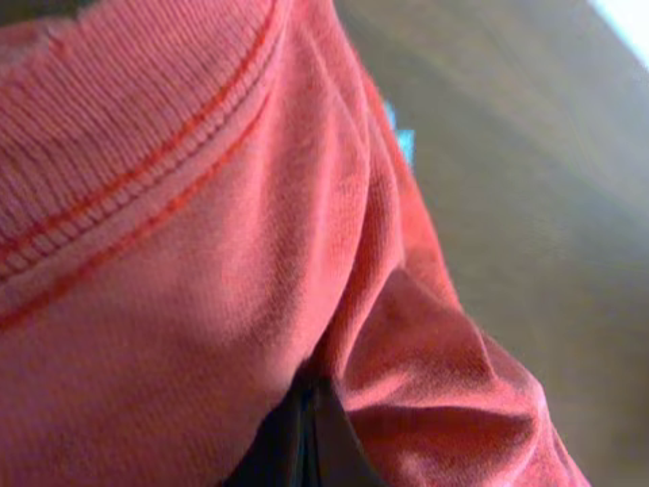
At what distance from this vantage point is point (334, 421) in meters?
0.072

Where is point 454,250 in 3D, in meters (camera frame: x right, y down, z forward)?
(0.070, 0.004, 0.240)

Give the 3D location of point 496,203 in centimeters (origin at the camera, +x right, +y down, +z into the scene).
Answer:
(10.1, -2.4, 26.2)

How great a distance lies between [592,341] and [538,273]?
0.258 ft

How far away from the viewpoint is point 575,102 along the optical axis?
31.6 centimetres

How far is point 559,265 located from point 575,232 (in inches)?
1.26

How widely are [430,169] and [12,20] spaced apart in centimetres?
18.6

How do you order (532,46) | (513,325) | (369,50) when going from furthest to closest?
(532,46)
(513,325)
(369,50)

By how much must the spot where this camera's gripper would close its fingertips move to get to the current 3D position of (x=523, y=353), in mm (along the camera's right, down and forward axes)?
(124, 33, 172)

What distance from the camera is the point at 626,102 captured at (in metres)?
0.359

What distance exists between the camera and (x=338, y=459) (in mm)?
61

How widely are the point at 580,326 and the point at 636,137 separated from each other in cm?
17.5

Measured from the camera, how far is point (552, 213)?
0.292 m

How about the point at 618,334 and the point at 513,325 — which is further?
the point at 618,334

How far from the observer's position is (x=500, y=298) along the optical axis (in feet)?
0.850

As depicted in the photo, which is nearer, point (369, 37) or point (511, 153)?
point (369, 37)

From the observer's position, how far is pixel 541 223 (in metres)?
0.285

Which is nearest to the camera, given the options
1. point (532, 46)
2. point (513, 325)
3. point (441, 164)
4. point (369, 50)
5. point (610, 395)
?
point (369, 50)

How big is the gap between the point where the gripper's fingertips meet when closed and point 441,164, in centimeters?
17.5

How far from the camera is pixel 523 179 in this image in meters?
0.278

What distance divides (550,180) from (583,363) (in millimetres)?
127

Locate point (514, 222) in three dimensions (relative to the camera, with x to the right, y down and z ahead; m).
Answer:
(0.115, -0.013, 0.270)

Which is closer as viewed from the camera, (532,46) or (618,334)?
(532,46)

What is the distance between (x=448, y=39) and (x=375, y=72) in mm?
61

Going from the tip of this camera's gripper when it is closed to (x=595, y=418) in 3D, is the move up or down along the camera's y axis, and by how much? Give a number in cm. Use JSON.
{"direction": "down", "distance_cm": 8.7}

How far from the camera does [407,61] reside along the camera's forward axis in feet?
0.753
